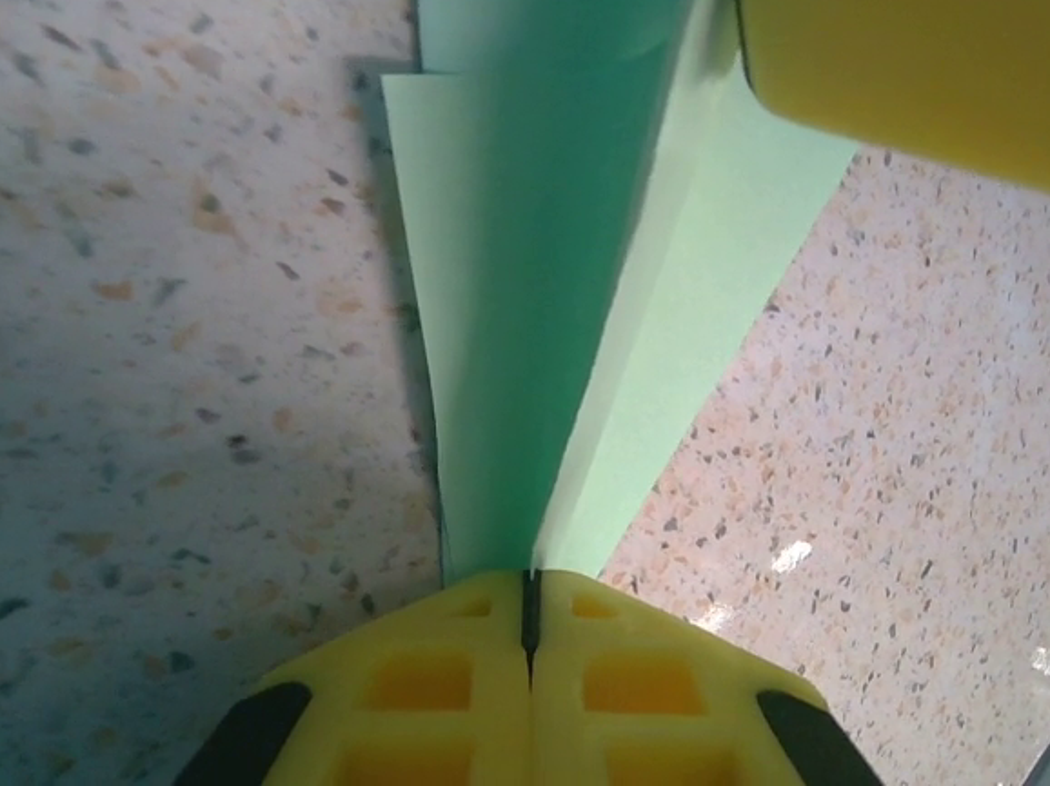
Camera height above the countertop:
0.078 m.
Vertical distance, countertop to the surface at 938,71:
0.052 m.
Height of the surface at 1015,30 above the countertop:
0.057 m.
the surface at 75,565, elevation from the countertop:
0.000 m.
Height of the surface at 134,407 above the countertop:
0.000 m.
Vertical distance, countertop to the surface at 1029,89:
0.057 m.
